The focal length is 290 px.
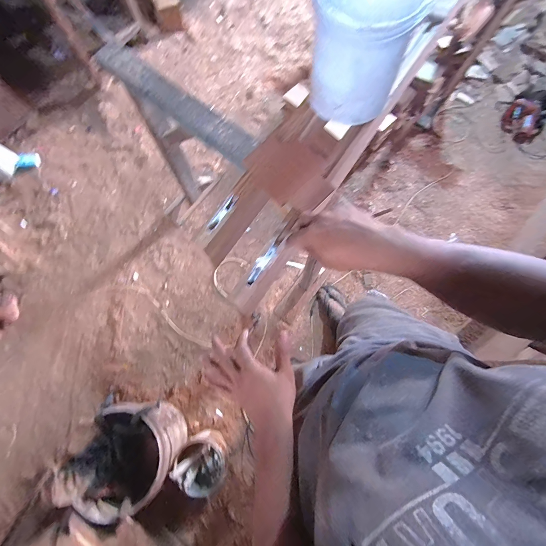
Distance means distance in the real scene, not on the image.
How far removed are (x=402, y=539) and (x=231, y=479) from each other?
1.23 metres

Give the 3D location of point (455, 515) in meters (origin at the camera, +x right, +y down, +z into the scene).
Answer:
(0.110, 0.146, 0.177)

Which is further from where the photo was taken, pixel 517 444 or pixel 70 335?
pixel 70 335

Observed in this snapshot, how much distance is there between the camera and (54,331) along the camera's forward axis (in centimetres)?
140.0

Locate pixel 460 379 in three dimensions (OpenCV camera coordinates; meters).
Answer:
(0.176, 0.100, 0.274)

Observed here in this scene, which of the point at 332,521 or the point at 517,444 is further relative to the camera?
the point at 332,521

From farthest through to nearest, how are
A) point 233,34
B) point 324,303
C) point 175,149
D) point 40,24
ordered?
point 233,34 → point 40,24 → point 324,303 → point 175,149

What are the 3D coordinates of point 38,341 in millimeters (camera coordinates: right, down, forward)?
(-1107, 325, 1382)

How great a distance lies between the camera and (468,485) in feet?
0.62

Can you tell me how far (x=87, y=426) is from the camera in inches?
37.16

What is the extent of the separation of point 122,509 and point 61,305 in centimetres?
95.1

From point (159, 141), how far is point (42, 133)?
1.02 meters

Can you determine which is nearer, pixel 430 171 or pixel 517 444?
pixel 517 444

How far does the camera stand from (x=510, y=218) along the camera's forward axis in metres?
1.44

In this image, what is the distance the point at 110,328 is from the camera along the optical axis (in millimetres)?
1358

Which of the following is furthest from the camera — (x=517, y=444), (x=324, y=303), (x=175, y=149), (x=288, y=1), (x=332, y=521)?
(x=288, y=1)

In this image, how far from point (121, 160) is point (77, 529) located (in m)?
1.50

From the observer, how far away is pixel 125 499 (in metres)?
0.92

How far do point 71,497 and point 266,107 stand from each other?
1949mm

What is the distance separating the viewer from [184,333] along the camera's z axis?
136.4 cm

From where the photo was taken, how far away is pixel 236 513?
1142 millimetres

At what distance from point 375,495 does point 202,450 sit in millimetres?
1027

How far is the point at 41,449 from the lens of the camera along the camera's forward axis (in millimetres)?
1224
